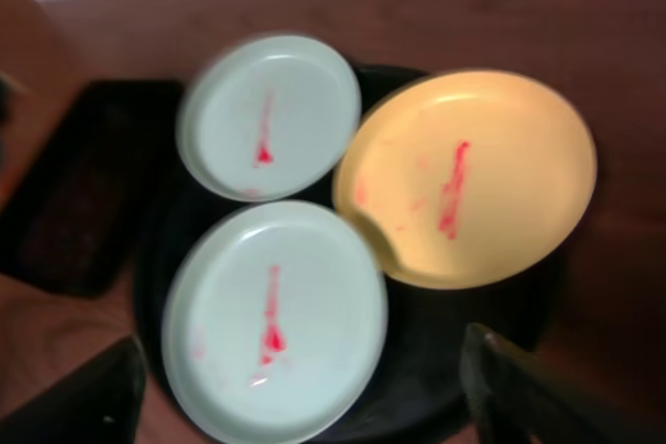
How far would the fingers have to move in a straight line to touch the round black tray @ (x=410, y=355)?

about 9 in

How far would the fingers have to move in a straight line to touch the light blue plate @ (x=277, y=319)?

about 10 in

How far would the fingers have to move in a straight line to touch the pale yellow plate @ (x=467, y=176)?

about 11 in

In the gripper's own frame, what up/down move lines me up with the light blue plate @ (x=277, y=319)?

6 in down

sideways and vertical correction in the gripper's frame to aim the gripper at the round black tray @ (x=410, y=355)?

3 in right, then 6 in down

